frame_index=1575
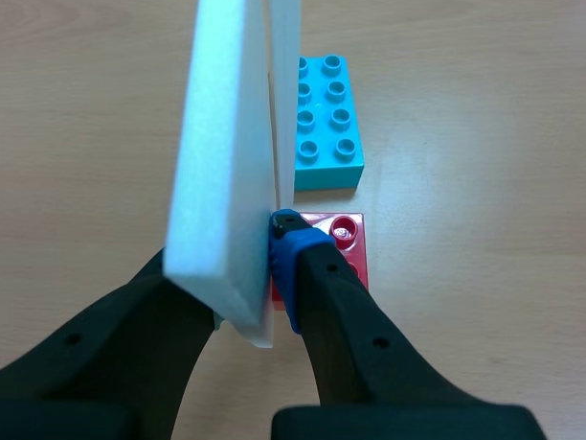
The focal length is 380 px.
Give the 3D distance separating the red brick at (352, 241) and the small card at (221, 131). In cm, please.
8.4
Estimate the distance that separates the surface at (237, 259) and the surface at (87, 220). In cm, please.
14.4
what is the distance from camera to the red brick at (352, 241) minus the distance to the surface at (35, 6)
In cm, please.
-10.4
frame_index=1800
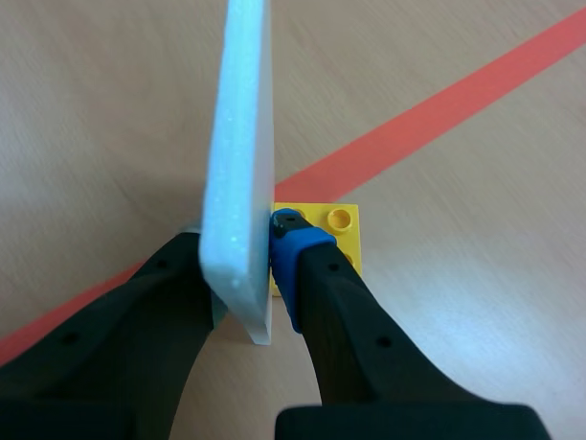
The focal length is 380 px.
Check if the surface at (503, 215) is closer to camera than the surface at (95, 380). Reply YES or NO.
NO
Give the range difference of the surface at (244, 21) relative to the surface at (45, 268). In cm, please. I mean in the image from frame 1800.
-6.7
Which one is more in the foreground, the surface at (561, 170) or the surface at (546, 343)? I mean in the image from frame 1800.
surface at (546, 343)
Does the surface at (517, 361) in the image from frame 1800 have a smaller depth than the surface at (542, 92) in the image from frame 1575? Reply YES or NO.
YES
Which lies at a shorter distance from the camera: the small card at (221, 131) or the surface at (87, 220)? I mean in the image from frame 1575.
small card at (221, 131)
